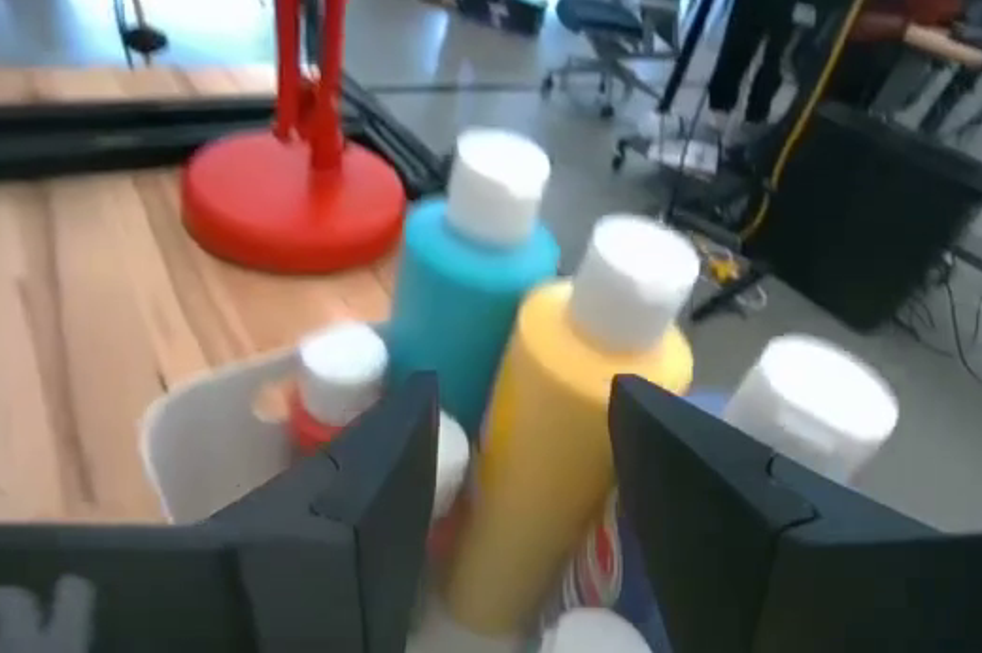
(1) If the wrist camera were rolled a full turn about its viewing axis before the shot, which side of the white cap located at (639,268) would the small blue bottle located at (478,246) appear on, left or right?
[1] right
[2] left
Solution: [2] left
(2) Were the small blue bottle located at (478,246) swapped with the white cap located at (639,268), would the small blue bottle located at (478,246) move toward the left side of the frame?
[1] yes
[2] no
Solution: [2] no
